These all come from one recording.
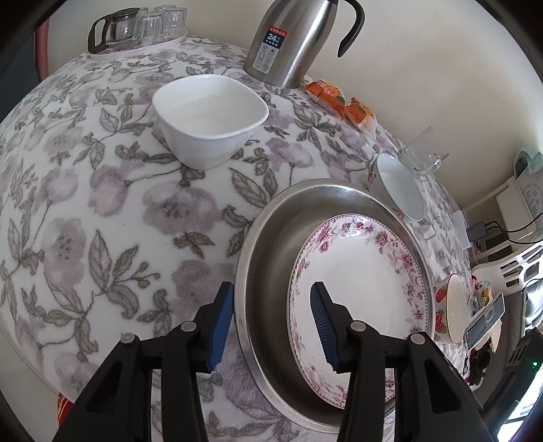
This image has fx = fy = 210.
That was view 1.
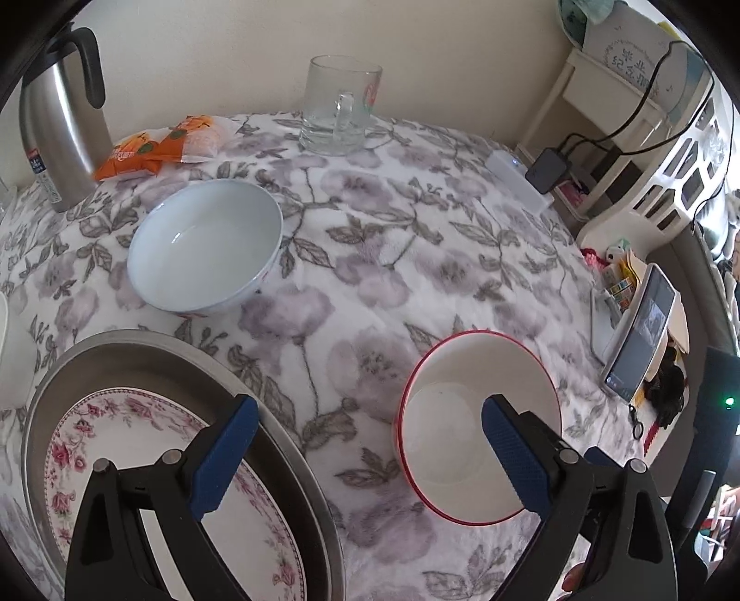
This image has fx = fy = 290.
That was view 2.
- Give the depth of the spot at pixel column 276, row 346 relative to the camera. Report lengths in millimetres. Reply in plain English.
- The spot at pixel column 276, row 346 has a depth from the camera of 191 mm.
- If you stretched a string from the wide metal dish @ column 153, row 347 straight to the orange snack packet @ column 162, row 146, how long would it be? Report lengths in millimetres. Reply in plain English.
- A string stretched from the wide metal dish @ column 153, row 347 to the orange snack packet @ column 162, row 146 would measure 258 mm.
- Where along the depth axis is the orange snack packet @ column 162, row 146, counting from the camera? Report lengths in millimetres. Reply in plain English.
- The distance between the lens and the orange snack packet @ column 162, row 146 is 213 mm.
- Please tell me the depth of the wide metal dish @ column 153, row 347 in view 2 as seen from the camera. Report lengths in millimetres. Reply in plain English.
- Along the camera's viewing axis, the wide metal dish @ column 153, row 347 in view 2 is 122 mm out.
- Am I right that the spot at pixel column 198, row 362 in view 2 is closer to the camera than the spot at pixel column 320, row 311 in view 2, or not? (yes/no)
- yes
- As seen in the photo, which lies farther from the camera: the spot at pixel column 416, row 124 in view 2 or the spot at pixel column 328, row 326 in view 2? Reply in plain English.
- Of the spot at pixel column 416, row 124 in view 2 and the spot at pixel column 328, row 326 in view 2, the one with the larger depth is the spot at pixel column 416, row 124 in view 2.
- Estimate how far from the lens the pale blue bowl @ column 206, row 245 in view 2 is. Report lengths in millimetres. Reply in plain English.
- The pale blue bowl @ column 206, row 245 in view 2 has a depth from the camera of 182 mm.
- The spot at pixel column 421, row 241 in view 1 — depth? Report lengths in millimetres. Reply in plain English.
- The distance between the lens and the spot at pixel column 421, row 241 in view 1 is 313 mm.
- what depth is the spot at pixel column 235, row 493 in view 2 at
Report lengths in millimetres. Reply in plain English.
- The depth of the spot at pixel column 235, row 493 in view 2 is 123 mm.
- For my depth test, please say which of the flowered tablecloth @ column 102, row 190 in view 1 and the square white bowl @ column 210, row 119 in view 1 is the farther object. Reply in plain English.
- Seen from the camera, of the flowered tablecloth @ column 102, row 190 in view 1 and the square white bowl @ column 210, row 119 in view 1 the further one is the square white bowl.
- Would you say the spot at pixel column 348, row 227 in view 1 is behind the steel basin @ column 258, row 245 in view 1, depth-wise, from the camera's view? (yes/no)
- yes
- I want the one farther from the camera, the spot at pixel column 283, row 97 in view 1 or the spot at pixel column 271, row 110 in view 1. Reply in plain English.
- From the camera's viewpoint, the farther of the spot at pixel column 283, row 97 in view 1 and the spot at pixel column 271, row 110 in view 1 is the spot at pixel column 283, row 97 in view 1.
